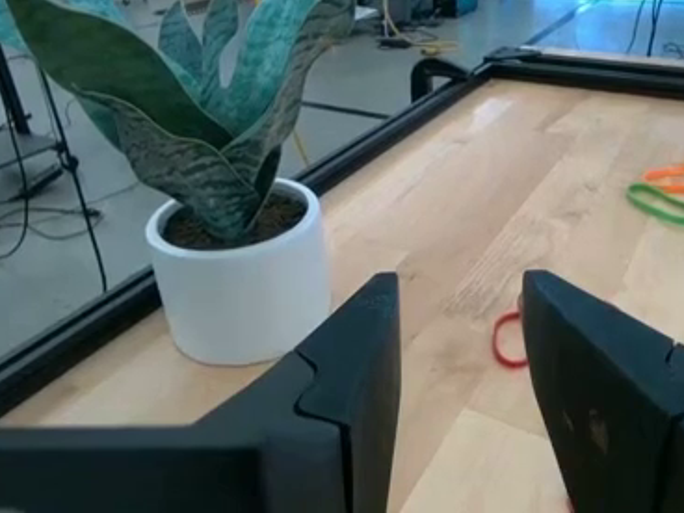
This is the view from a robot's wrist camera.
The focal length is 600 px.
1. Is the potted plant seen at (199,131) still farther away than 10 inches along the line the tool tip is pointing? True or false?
False
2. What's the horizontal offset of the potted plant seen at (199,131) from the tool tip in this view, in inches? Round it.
left 4
